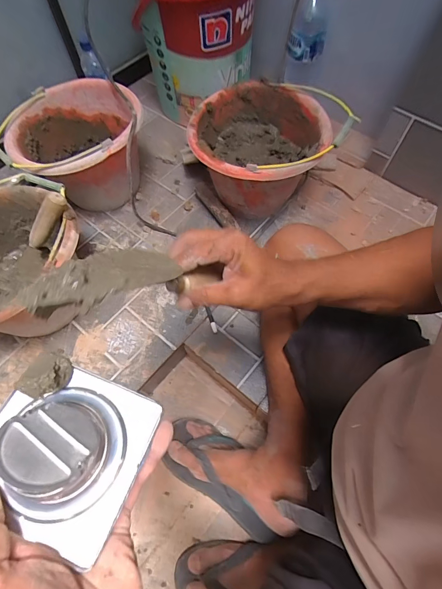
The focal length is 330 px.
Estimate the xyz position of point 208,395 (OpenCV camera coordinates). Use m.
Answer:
(-0.026, 0.218, 0.715)

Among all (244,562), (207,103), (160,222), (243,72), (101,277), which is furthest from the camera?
(243,72)

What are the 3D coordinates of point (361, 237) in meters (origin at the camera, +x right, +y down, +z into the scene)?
(0.344, -0.140, 0.809)

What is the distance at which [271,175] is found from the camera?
63.6 cm

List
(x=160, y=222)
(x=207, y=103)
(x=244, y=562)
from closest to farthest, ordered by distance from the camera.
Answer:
(x=244, y=562) → (x=207, y=103) → (x=160, y=222)

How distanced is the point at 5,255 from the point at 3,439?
65.2cm

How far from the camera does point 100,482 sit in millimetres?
210

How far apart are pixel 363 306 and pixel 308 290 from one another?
3.55 inches

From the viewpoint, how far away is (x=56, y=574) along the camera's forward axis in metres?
0.178

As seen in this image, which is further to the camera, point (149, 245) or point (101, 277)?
point (149, 245)

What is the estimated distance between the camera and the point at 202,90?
35.85 inches

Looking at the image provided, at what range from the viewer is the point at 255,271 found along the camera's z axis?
34.5 centimetres

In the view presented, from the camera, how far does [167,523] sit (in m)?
0.616

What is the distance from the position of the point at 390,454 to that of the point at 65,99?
0.935 m

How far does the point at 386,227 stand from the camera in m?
0.815

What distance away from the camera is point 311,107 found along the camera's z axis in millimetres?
746

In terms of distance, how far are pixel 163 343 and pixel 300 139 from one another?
0.585 meters

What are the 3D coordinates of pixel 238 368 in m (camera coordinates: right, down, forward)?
(0.035, 0.147, 0.658)

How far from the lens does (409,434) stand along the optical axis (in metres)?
0.284

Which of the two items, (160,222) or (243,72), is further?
(243,72)

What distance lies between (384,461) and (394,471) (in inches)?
0.57

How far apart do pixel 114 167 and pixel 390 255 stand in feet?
1.993

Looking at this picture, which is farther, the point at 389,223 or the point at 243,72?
the point at 243,72
